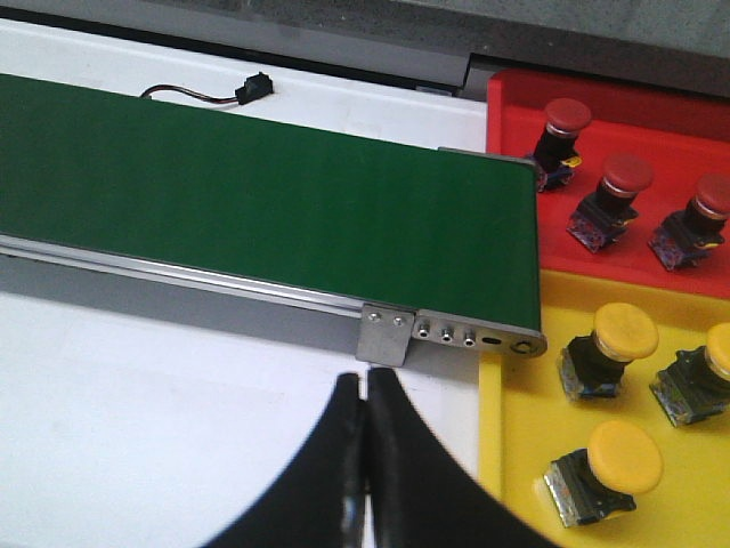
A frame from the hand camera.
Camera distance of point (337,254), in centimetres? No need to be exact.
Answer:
36
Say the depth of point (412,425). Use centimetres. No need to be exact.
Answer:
9
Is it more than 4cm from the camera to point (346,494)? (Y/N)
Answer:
Y
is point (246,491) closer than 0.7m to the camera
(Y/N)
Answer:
Y
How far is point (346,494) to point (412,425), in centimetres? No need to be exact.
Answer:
2
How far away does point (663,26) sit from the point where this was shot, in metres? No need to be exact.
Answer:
0.53
